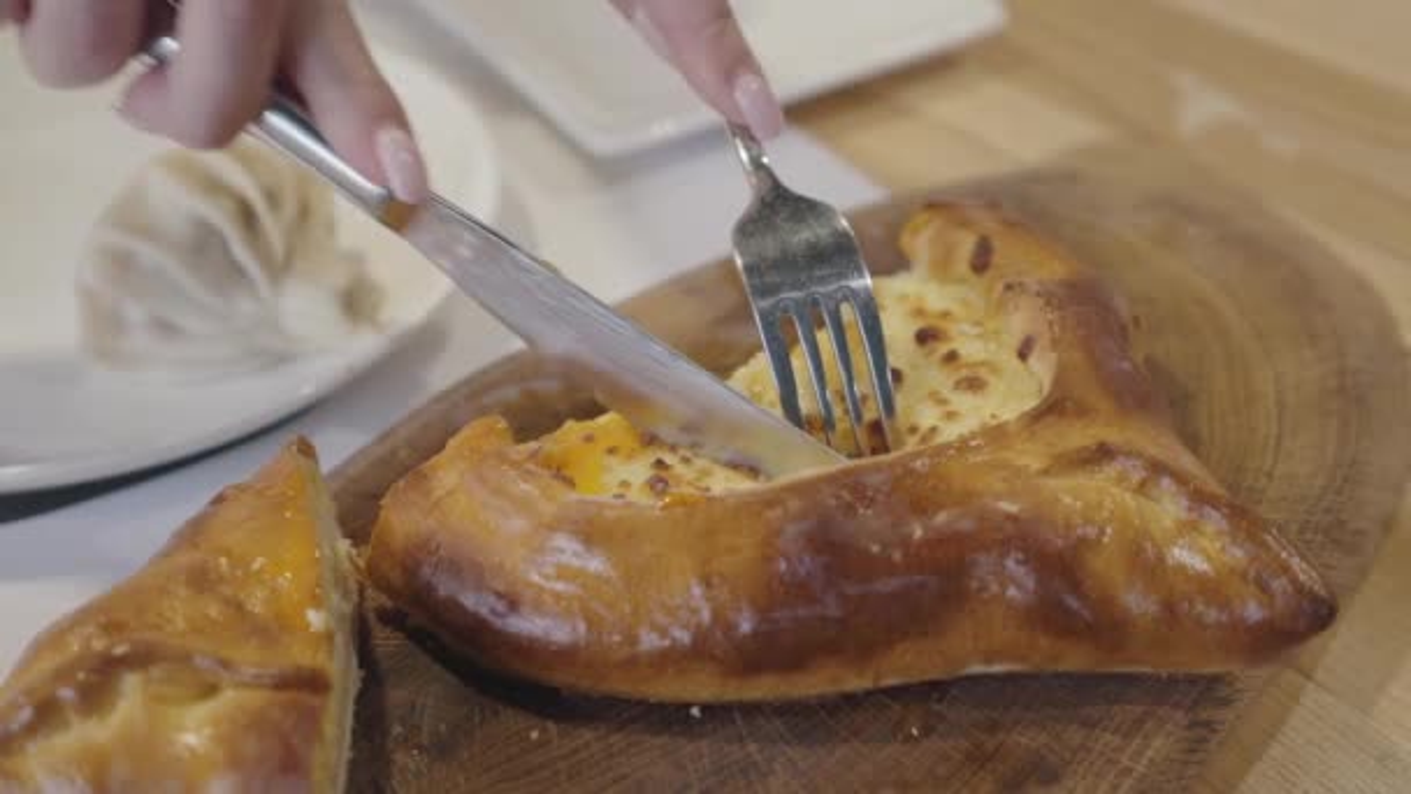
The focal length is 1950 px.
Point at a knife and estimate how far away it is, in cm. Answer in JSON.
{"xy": [555, 314], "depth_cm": 38.5}
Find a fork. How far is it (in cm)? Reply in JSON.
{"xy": [811, 291], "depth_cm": 40.8}
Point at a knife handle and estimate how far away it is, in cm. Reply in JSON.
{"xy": [302, 145], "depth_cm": 36.9}
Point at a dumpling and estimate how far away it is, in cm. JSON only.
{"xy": [219, 265], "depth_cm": 46.1}
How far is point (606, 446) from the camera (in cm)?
38.8
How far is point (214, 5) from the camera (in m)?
0.342
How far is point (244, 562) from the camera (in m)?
0.345
